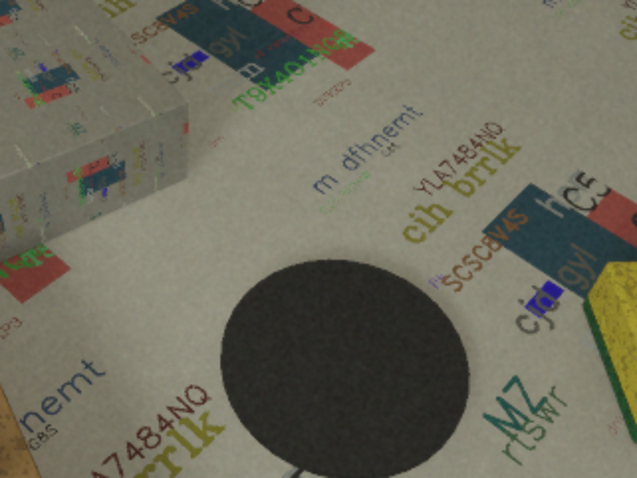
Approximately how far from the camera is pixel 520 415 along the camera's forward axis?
1.152ft

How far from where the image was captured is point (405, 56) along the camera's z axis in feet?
1.600

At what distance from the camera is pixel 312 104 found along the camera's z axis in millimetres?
453

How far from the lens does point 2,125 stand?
0.347 m

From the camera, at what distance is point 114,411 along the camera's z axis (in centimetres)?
32.7

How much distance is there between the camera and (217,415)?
1.091 ft

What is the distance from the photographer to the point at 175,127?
377 mm

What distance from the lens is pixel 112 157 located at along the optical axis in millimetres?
363

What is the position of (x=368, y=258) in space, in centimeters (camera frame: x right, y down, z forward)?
(2.2, 0.9, 39.2)

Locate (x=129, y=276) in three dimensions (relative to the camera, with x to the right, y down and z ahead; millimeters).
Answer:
(-81, 16, 368)

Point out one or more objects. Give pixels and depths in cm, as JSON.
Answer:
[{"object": "coaster", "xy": [344, 369], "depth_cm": 34.9}]
